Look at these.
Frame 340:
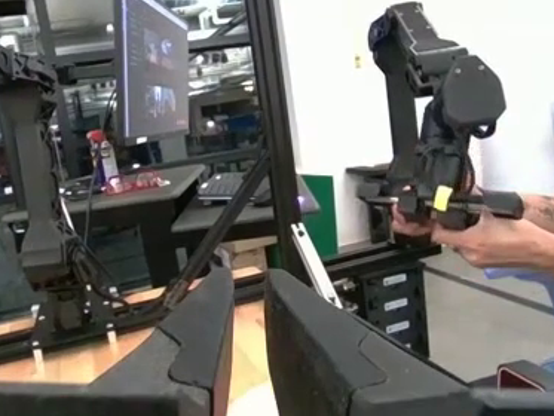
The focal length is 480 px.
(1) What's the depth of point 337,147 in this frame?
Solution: 2.69 metres
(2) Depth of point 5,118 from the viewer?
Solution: 0.62 metres
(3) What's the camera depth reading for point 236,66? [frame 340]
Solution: 3.66 metres
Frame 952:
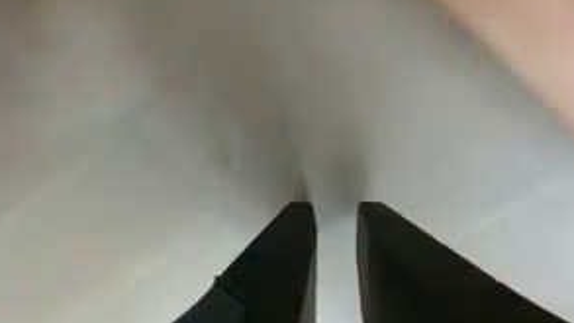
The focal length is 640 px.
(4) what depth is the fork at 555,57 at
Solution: 0.09 metres
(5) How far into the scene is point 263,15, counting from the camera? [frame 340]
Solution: 0.75 metres
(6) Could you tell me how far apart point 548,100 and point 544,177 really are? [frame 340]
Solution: 0.38 metres
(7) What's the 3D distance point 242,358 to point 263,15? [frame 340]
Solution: 0.51 metres
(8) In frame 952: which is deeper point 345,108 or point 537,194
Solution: point 537,194
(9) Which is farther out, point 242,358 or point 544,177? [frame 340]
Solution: point 544,177
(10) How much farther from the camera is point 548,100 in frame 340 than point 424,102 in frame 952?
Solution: 2.42 metres
